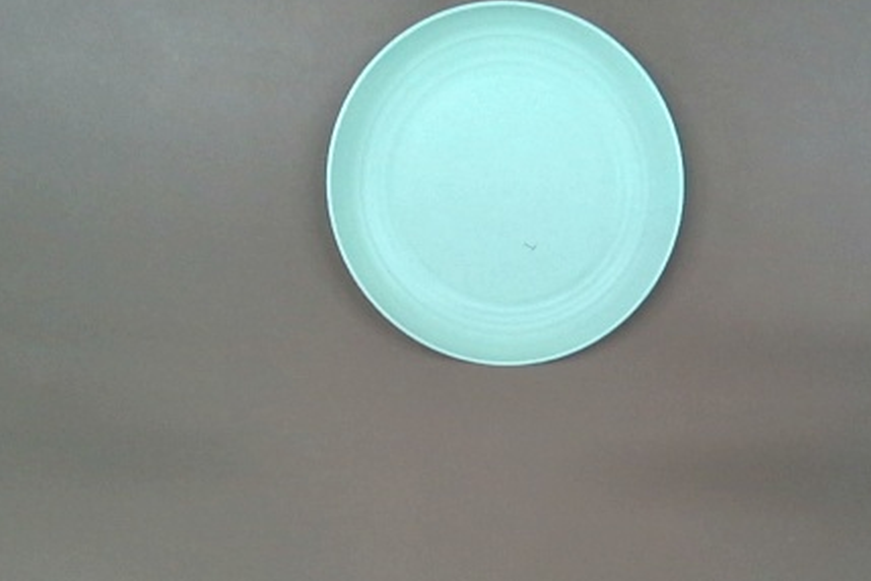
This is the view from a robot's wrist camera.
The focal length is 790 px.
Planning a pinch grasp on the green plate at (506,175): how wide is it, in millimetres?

I'd say 226 millimetres.

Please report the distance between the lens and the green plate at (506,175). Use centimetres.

It's about 51.3 centimetres away.

